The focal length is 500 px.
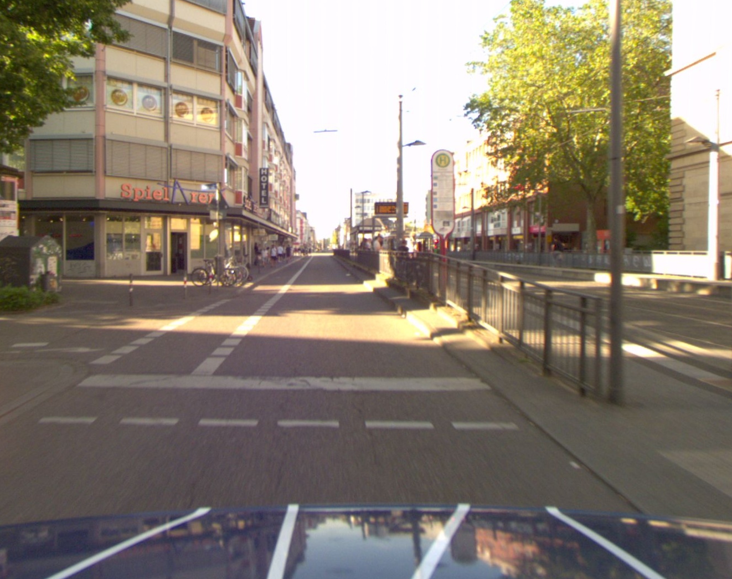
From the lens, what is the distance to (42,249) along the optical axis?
13464 millimetres

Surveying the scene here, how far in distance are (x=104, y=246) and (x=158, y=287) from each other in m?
5.29

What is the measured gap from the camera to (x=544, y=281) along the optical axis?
21199 mm

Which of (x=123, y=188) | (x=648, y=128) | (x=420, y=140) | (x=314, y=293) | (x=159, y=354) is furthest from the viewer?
(x=648, y=128)

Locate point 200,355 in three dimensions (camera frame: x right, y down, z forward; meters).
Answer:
(-2.52, 1.00, 7.37)

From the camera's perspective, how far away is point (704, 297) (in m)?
15.9

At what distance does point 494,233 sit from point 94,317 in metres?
68.3

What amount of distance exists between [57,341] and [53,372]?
251 cm

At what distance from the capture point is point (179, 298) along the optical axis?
15419 millimetres

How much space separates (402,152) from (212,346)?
11062 millimetres

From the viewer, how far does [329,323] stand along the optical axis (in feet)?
33.9

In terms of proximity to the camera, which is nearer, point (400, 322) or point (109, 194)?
point (400, 322)

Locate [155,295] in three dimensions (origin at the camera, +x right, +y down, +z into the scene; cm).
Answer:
(-697, 22, 1578)

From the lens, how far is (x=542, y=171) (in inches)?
1531

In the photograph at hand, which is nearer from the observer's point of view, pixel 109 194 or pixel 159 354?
pixel 159 354

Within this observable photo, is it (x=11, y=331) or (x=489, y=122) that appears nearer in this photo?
(x=11, y=331)

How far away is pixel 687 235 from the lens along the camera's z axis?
28.8 m

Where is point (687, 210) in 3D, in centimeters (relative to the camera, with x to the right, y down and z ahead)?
(1640, -424, 2879)

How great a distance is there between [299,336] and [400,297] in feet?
16.0

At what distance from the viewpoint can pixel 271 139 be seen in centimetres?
4895

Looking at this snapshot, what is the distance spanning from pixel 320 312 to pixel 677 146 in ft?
86.0

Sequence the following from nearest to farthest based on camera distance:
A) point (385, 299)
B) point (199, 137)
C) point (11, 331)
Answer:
point (11, 331) < point (385, 299) < point (199, 137)

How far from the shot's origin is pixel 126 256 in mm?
22611
